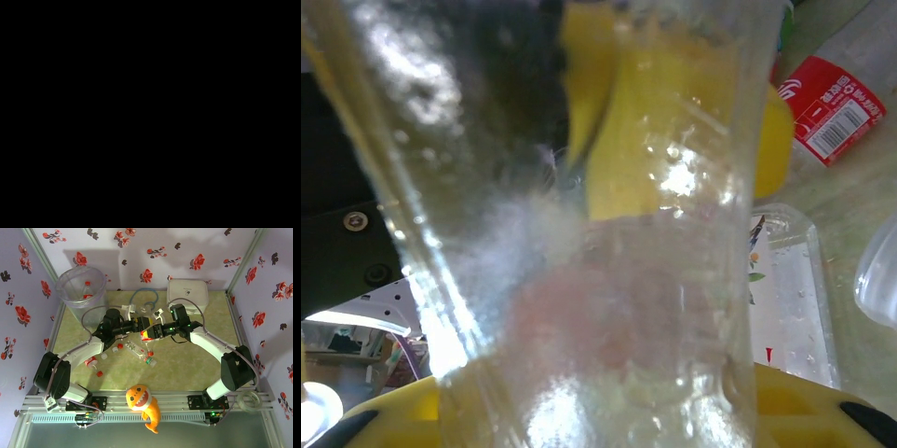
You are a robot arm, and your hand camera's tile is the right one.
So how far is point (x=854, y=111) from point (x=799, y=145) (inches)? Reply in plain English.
The distance separating point (x=854, y=111) and point (x=799, y=145) is roughly 1.4 in.

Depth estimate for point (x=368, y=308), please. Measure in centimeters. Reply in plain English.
From the viewpoint of this photo, point (x=368, y=308) is 37.4 cm away.

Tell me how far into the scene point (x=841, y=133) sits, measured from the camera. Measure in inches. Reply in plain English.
Along the camera's viewing axis, point (x=841, y=133) is 8.9 in out.

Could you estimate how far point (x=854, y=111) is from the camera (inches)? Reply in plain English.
Relative to the camera, point (x=854, y=111) sits at a depth of 8.6 in.

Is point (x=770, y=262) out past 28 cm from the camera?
No.

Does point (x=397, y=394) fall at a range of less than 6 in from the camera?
Yes.

